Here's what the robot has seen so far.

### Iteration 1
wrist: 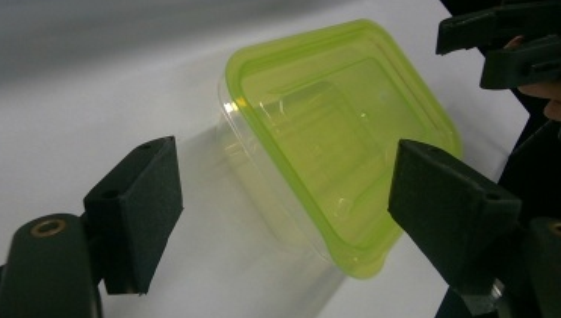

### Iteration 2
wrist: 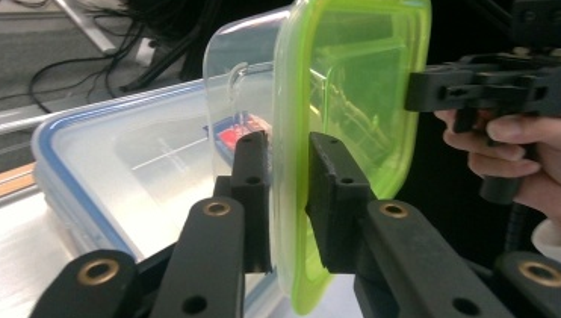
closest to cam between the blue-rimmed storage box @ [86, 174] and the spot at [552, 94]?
the blue-rimmed storage box @ [86, 174]
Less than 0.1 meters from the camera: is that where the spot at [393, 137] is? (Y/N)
N
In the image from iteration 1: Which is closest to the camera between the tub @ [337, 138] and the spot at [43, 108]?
the spot at [43, 108]
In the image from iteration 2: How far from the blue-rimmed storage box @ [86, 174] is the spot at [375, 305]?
0.124 meters
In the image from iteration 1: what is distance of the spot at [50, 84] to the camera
0.145 meters
